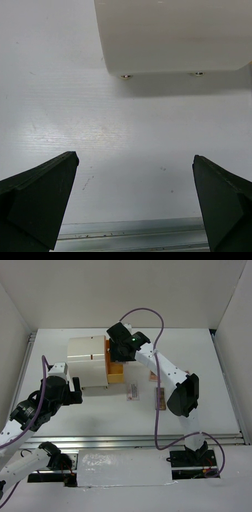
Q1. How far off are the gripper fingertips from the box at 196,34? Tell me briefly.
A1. 128 mm away.

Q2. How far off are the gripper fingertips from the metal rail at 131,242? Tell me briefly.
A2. 257 mm away.

